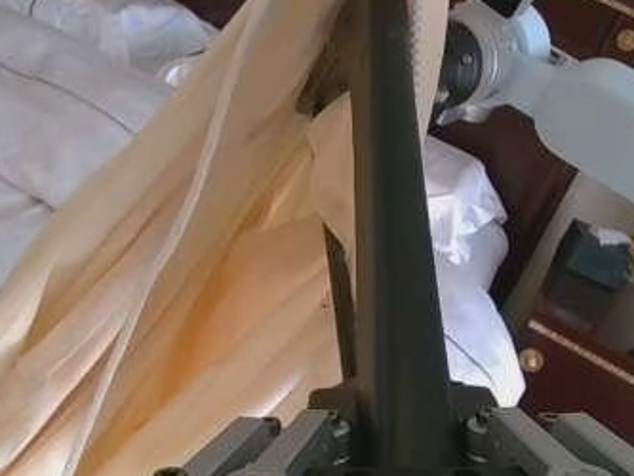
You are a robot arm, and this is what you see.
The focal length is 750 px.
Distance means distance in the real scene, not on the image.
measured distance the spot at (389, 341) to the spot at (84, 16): 5.4 feet.
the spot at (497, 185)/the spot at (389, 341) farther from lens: The spot at (497, 185).
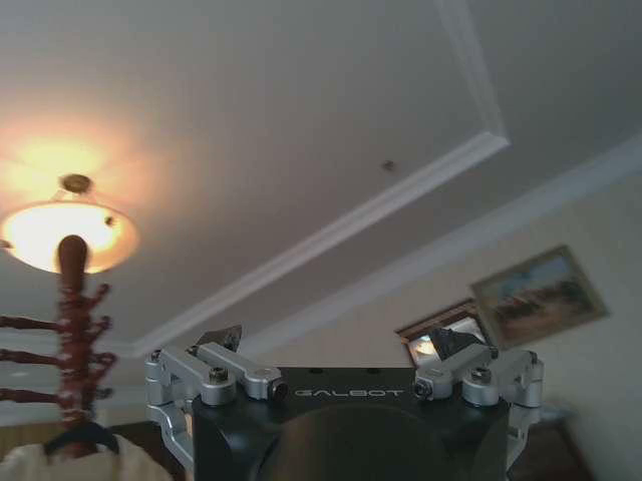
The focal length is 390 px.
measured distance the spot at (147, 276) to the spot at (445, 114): 7.9 feet.
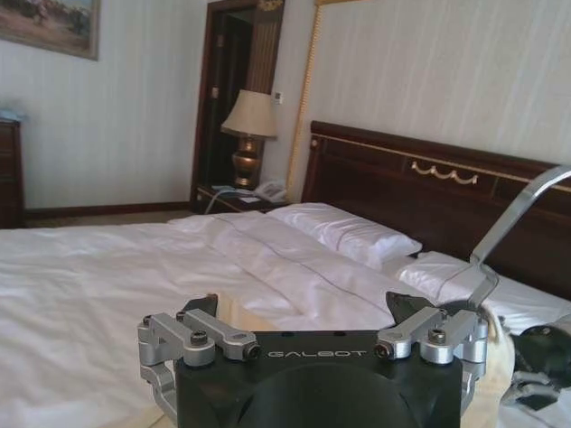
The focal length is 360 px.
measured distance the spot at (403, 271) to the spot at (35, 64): 10.1 feet.
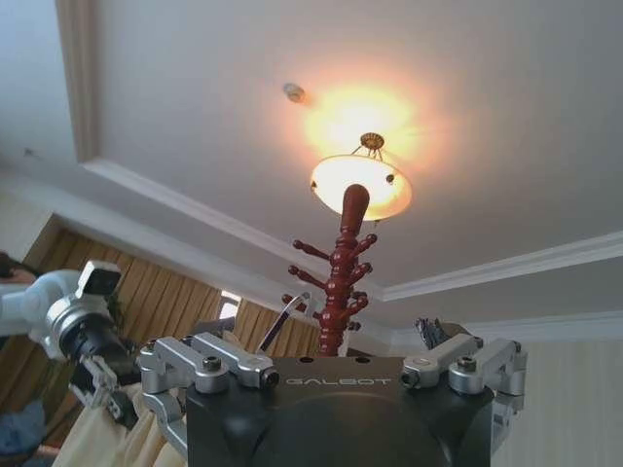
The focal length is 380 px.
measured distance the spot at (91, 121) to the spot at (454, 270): 10.9 feet.
